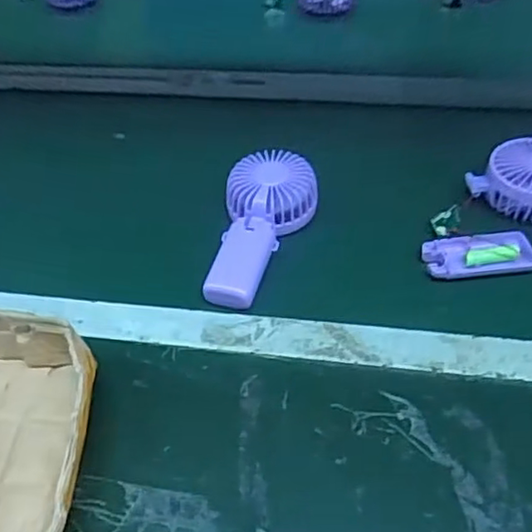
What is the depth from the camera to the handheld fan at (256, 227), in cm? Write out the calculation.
Opposite edges: (282, 149), (244, 309)
Actual size across the view ≈ 15.2 cm
Size in pixels = √((282 - 244)² + (309 - 149)²) = 164 px
Focal length ≈ 630 px
Distance = focal length · actual size / size in pixels = 630 · 15.2 / 164 = 58.4 cm
